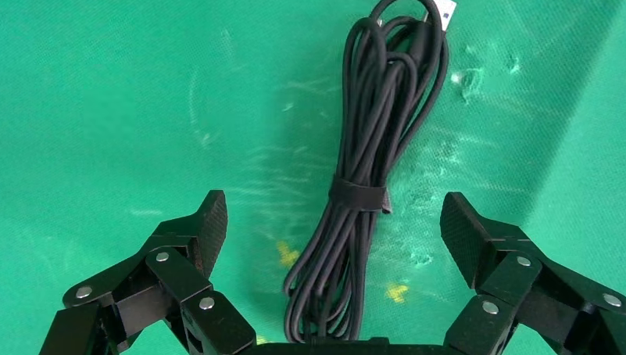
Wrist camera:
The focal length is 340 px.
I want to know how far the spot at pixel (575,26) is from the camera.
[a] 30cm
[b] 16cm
b
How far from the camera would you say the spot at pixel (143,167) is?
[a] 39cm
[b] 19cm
b
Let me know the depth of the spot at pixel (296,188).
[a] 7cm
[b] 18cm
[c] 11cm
b
